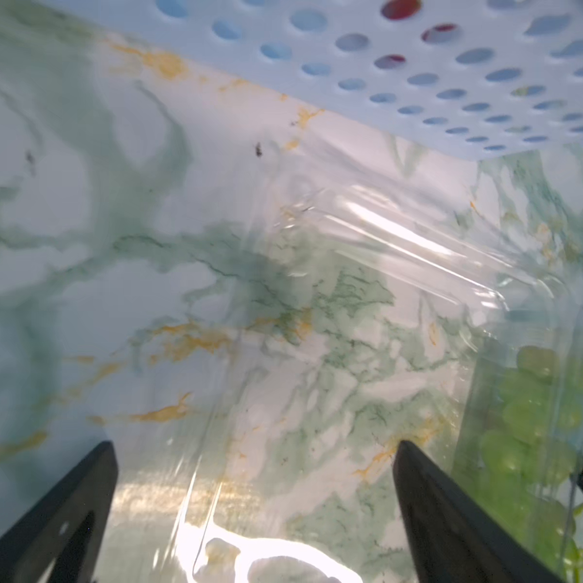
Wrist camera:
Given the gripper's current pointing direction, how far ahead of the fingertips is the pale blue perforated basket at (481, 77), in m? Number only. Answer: 0.050
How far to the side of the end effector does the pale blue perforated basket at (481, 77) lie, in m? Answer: 0.069 right
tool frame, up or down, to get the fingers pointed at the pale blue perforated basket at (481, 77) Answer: up
